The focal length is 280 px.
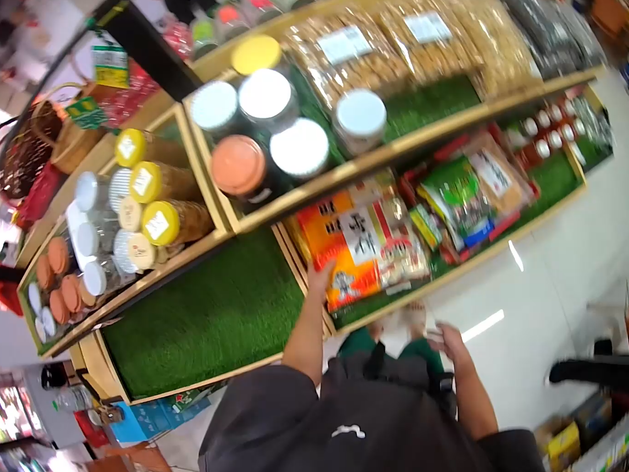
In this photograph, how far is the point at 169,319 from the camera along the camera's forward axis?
982 mm

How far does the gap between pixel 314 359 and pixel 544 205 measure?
0.985m

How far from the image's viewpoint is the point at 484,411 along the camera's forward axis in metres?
0.374

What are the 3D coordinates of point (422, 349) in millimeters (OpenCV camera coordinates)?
(339, 368, 809)

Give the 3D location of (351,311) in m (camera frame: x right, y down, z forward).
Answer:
(0.116, 0.242, 0.881)

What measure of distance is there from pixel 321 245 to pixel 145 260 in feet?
1.620

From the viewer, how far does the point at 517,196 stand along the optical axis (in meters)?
0.682

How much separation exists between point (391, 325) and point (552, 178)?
1.098m

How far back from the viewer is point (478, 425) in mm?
350

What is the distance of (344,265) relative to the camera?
798 millimetres

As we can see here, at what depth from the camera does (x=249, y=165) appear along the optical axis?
432 mm

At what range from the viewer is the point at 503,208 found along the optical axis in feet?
2.350

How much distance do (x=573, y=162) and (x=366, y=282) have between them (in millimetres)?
1019

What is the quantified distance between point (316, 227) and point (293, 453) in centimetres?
64.2

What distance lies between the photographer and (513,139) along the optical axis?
735 millimetres

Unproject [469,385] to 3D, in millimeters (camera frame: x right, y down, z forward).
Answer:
(300, 303, 443)

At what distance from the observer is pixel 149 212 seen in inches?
15.96
